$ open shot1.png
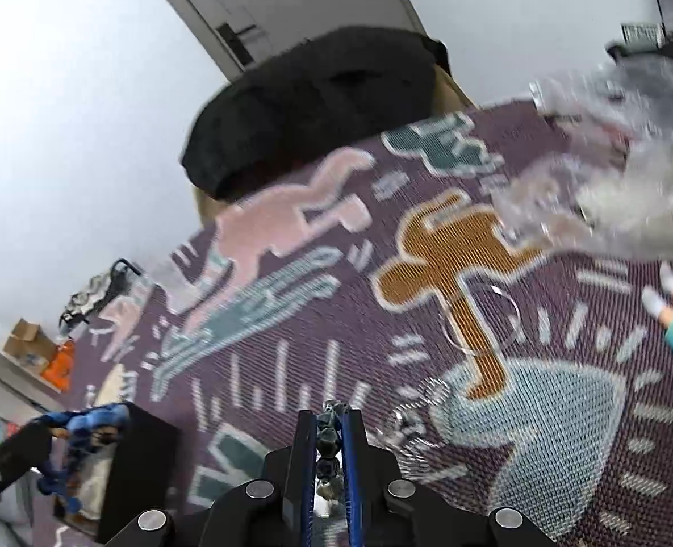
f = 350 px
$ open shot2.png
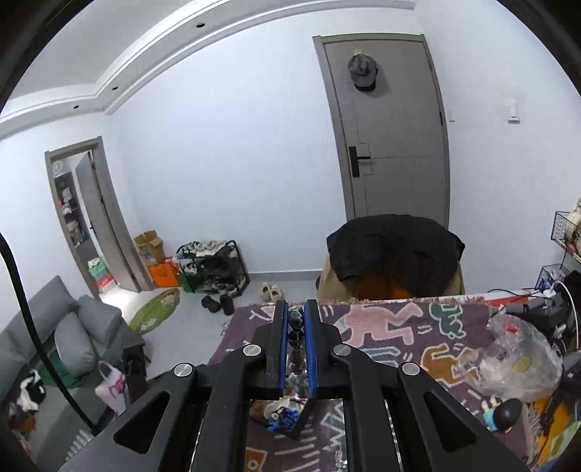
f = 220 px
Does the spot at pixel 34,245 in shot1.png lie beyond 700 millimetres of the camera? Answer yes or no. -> Yes.
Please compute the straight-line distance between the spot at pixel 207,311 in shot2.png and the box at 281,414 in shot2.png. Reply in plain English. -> Roughly 1786 millimetres.
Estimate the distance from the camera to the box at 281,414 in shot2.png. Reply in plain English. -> Around 337 millimetres.
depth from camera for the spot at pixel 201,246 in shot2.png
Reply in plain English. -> Roughly 1951 millimetres.
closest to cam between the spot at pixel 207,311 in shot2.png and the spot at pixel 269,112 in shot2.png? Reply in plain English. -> The spot at pixel 269,112 in shot2.png, it seems.
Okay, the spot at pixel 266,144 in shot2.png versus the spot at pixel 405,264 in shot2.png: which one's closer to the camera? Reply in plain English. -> The spot at pixel 405,264 in shot2.png is nearer the lens.
